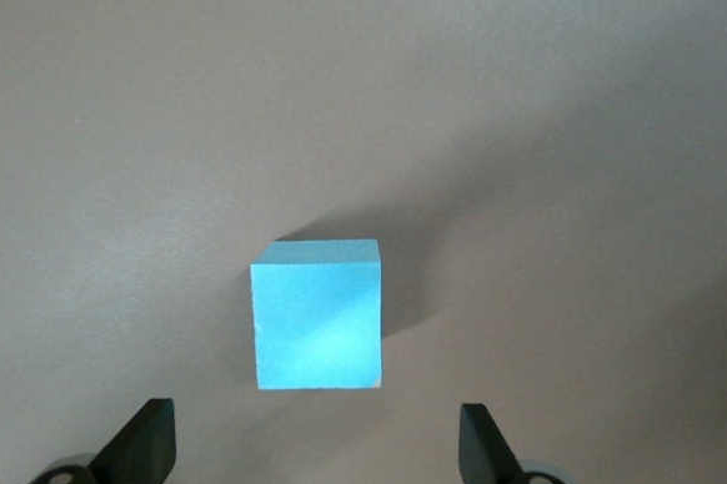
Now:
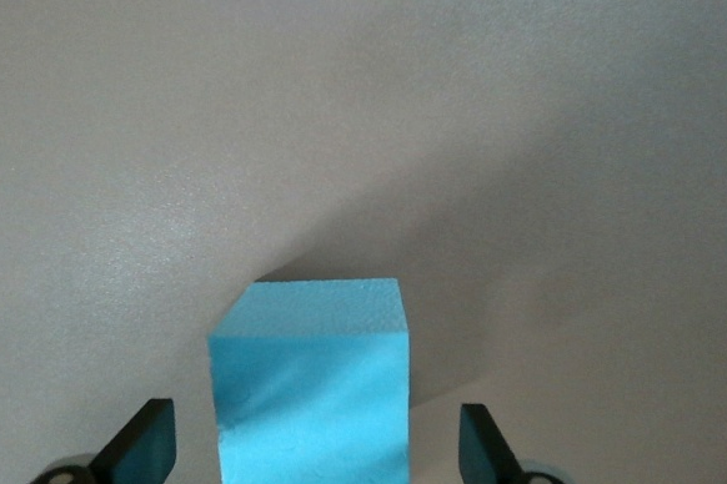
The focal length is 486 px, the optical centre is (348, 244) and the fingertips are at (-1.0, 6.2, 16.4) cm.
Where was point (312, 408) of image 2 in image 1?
[317, 314]
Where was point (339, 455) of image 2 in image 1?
[334, 347]
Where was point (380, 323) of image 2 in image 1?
[363, 259]
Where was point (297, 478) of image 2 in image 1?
[307, 363]
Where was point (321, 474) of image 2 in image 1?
[322, 360]
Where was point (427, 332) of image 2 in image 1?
[398, 279]
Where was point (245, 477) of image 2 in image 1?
[272, 361]
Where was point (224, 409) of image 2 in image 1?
[260, 313]
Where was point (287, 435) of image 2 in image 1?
[300, 332]
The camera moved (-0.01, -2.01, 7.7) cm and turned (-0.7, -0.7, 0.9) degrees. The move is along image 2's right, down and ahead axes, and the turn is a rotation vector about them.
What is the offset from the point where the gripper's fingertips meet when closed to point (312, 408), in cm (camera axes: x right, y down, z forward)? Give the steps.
Match in image 1: (317, 314)
Lens distortion: small
With the camera's turn undone = (317, 314) rotated by (0.7, 0.7, -0.9) degrees = (324, 308)
Parallax in y = 308 − 408 = -100 px
Pixels from centre = 308 − 244 = 64 px
Depth = (focal length × move down − pixels from centre × move ahead) ÷ parallax = (486 × (-2.01) − 64 × 7.7) ÷ (-100) = (-976.86 − 492.8) ÷ (-100) = -1469.66 ÷ (-100) = 14.7 cm
Right of the camera = (x − centre x) × depth ÷ focal length = (312 − 348) × 14.7 ÷ 486 = -1.1 cm
Down from the camera = (y − centre y) × depth ÷ focal length = (408 − 244) × 14.7 ÷ 486 = 5.0 cm
Offset = (right, down, depth) − fingertips = (-1.1, 5.0, 14.7) − (-1.0, 6.2, 16.4) = (-0.1, -1.2, -1.7) cm
If I closed now, would that point be between the fingertips? maybe
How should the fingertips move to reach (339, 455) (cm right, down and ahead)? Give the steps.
Match in image 1: (334, 347)
Lens distortion: small
With the camera's turn undone = (334, 347) rotated by (0.7, 0.7, -0.9) degrees = (342, 341)
Parallax in y = 341 − 455 = -114 px
Pixels from centre = 341 − 244 = 97 px
Depth = (focal length × move down − pixels from centre × move ahead) ÷ parallax = (486 × (-2.01) − 97 × 7.7) ÷ (-114) = (-976.86 − 746.9) ÷ (-114) = -1723.76 ÷ (-114) = 15.1 cm
Right of the camera = (x − centre x) × depth ÷ focal length = (339 − 348) × 15.1 ÷ 486 = -0.3 cm
Down from the camera = (y − centre y) × depth ÷ focal length = (455 − 244) × 15.1 ÷ 486 = 6.6 cm
Offset = (right, down, depth) − fingertips = (-0.3, 6.6, 15.1) − (-1.0, 6.2, 16.4) = (0.7, 0.4, -1.3) cm
If I closed now, would that point be between the fingertips? yes
